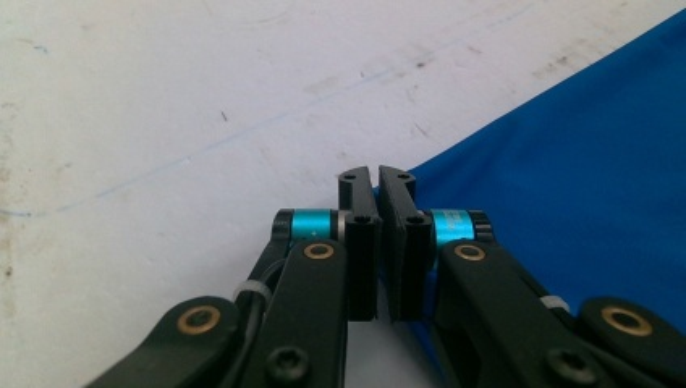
- point [673, 188] camera distance: 5 inches
- point [235, 63] camera distance: 6 inches
- point [314, 369] camera distance: 2 inches
- point [177, 146] camera distance: 5 inches
- point [63, 113] camera distance: 5 inches
